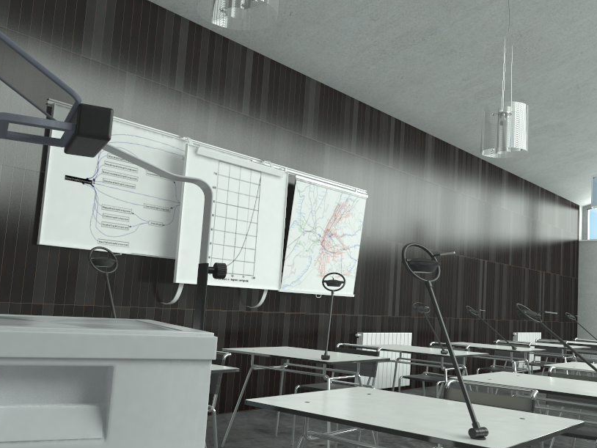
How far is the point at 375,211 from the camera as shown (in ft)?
24.4

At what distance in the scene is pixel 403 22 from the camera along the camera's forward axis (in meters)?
6.01

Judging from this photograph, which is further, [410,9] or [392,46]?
[392,46]

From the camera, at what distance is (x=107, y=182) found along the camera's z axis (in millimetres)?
4684

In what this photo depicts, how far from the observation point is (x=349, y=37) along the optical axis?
20.0 ft

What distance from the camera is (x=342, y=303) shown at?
6.89 meters

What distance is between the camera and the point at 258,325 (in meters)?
5.89

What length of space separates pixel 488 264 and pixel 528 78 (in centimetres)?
322

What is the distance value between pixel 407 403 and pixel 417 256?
5.93m

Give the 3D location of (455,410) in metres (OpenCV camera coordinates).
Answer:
(0.54, 0.64, 2.23)

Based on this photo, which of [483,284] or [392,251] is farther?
[483,284]

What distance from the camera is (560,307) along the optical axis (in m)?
12.2

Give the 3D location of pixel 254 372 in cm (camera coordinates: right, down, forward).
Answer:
(-39, 135, 585)

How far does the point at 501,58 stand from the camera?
6.94m

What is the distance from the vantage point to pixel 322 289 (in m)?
6.51

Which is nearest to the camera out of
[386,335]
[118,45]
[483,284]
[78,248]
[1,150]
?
[1,150]

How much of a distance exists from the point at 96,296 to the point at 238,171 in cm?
158

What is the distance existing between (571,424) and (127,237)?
11.5 feet

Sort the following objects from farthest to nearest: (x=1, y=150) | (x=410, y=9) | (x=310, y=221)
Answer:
(x=310, y=221), (x=410, y=9), (x=1, y=150)

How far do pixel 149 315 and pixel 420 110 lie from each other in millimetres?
4362

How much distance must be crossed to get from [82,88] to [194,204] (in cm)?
117

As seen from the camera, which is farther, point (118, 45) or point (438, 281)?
point (438, 281)

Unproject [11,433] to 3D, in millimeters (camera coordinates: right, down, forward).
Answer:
(-470, 343, 1053)
